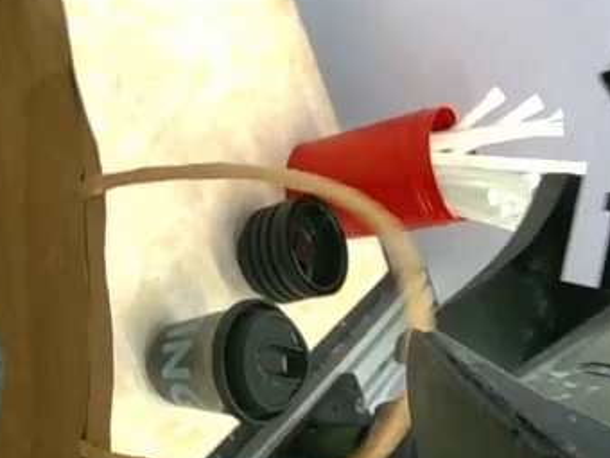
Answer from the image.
[request] How far away does the spot at <591, 405> sit from the point where this was shot?
[reply] Depth: 28.1 cm.
[request] From the camera, how far is the spot at <295, 13>?
[reply] The depth is 83.1 cm.
[request] How far back from the lens is the spot at <375, 376>?
[reply] The spot at <375, 376> sits about 85.1 cm away.
[request] Camera distance of the spot at <173, 101>?
[reply] Its depth is about 65.7 cm.
[request] Is the gap between the camera and the spot at <600, 193> smaller than 100 cm? Write 1 for yes and 0 for no.
[reply] 1
[request] Depth to the spot at <259, 261>, please.
[reply] Maybe 66.9 cm.
